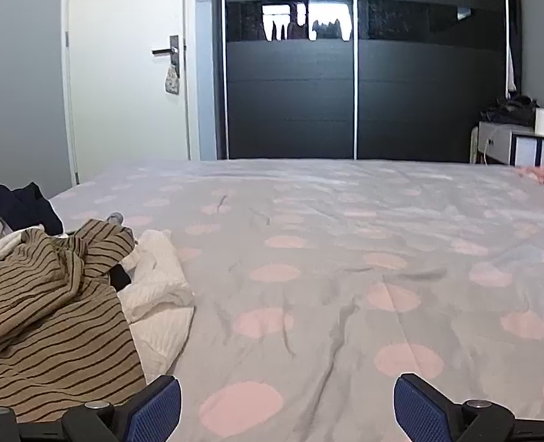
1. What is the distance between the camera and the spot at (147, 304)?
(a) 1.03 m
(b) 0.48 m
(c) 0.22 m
b
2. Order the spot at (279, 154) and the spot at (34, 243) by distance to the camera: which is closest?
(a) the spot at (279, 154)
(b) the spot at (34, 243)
b
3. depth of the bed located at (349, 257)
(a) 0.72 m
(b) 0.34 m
a
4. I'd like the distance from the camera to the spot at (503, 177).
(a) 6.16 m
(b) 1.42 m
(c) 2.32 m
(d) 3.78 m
b
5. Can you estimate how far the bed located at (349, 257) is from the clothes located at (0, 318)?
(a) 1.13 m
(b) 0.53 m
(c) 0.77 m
b
